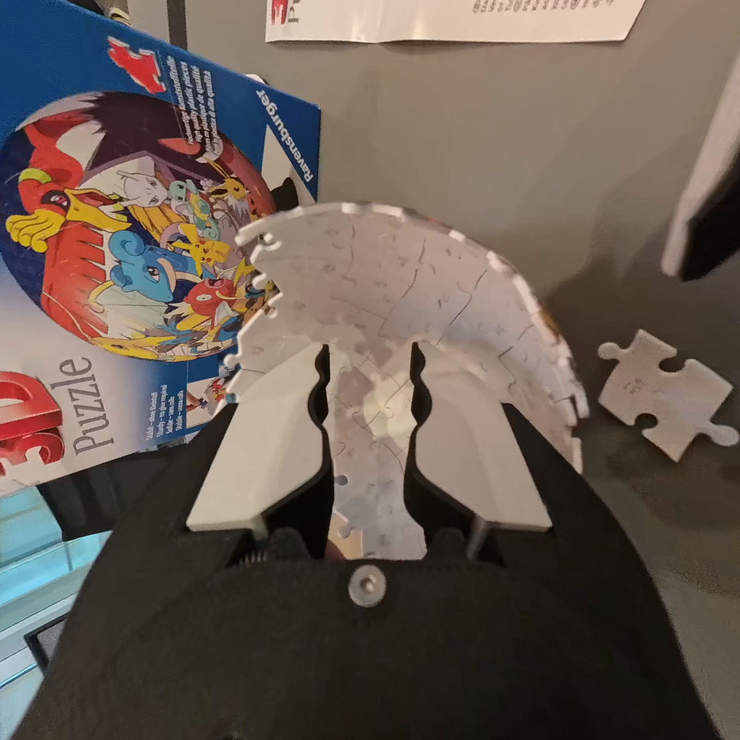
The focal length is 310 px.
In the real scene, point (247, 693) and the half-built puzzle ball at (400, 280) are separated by ninety-seven millimetres, point to point.
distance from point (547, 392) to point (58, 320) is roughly one hundred ninety-one millimetres
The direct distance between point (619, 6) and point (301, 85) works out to one hundred sixty-one millimetres.
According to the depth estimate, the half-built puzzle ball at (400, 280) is one hundred one millimetres from the camera.
